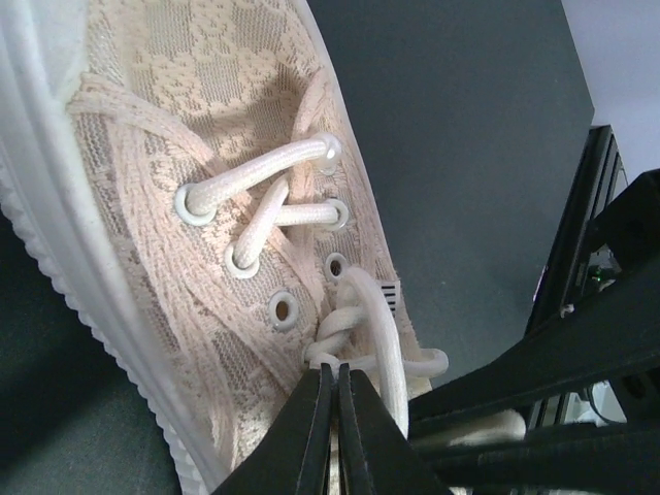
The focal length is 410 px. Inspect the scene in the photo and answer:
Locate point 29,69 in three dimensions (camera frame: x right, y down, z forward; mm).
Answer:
(-53, -32, 70)

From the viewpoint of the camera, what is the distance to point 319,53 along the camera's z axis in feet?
0.383

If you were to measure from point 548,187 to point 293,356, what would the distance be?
0.361 meters

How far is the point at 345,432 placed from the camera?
0.063 m

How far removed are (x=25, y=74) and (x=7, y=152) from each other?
1.6 centimetres

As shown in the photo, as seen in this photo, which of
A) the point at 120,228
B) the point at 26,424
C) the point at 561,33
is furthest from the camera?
the point at 561,33

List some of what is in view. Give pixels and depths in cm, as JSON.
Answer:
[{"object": "shoe", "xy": [186, 134], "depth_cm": 8.4}]

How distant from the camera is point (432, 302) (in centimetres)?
22.5

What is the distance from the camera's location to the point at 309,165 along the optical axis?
0.106m

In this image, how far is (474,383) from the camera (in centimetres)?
8.5

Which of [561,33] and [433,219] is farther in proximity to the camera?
[561,33]

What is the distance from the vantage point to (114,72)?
78 millimetres

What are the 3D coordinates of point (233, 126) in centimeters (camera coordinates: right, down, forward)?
(-2.7, -3.4, 11.1)

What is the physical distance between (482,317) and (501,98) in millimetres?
178

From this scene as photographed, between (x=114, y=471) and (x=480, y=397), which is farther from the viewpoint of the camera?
(x=114, y=471)

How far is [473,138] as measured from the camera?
0.279 metres

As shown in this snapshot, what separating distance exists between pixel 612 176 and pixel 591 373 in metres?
0.586

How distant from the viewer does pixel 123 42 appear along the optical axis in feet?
0.266
